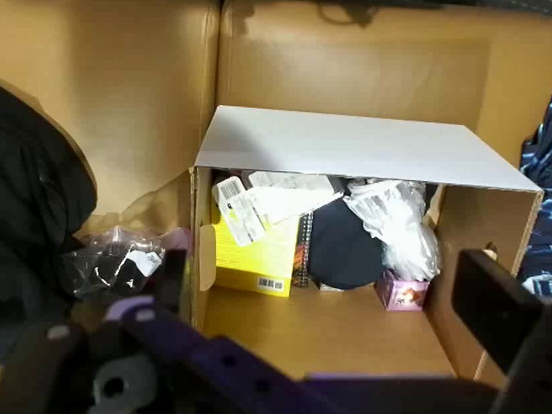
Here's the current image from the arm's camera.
> Say how far the spot at pixel column 86, row 192 is from the white-sided box @ column 364, row 143. Roughly is fine. Answer in a sentence.
A string stretched from the spot at pixel column 86, row 192 to the white-sided box @ column 364, row 143 would measure 18 inches.
> Work out how far the yellow pack @ column 261, row 254 is from the small pink carton @ column 402, row 292. Roughly is fine. Answer in a sentence.
The distance separating the yellow pack @ column 261, row 254 and the small pink carton @ column 402, row 292 is roughly 10 inches.
> In this image, is the small pink carton @ column 402, row 292 over 10 inches away from the camera? (yes/no)
Yes
> Is the yellow pack @ column 261, row 254 or is the white-sided box @ column 364, row 143 the farther one from the camera? Answer in a sentence.
Of the yellow pack @ column 261, row 254 and the white-sided box @ column 364, row 143, the one with the larger depth is the yellow pack.
> I'd like the distance from the camera to the spot at pixel column 86, row 192. Roughly is fine. Answer in a sentence.
From the viewpoint of this photo, the spot at pixel column 86, row 192 is 31 inches away.
> Which lies at the greater depth: the spot at pixel column 78, row 147 or the spot at pixel column 173, row 356? Answer in a sentence.
Given the spot at pixel column 78, row 147 and the spot at pixel column 173, row 356, the farther one from the lens is the spot at pixel column 78, row 147.
> So how far away from us is the spot at pixel column 111, row 209 in this picture? Roughly is fine. Answer in a sentence.
The distance between the camera and the spot at pixel column 111, row 209 comes out to 32 inches.
